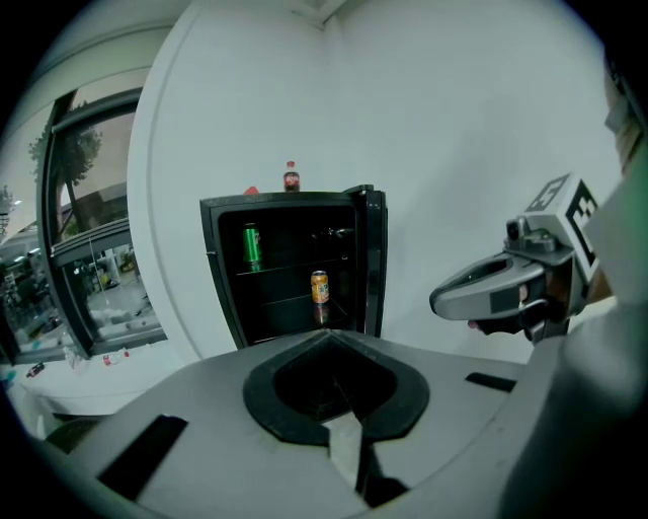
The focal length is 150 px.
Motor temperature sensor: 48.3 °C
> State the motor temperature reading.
The motor temperature is 48.3 °C.
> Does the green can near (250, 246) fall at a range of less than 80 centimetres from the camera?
yes
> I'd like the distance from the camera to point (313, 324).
About 44.1 centimetres.
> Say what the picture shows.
The picture shows a wide-angle view of a room with an open black mini fridge containing drink cans, a window to the left and a robotic gripper to the right.
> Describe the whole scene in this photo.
A small black fridge with its door open stands against a white wall, holding a green can and an orange can, with a bottle with a red cap on top. A window is on the left, and a grey robotic gripper with a black-and-white marker cube is on the right. A large grey surface with a black-rimmed opening fills the foreground.
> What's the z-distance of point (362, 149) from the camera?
Depth: 66.5 centimetres.
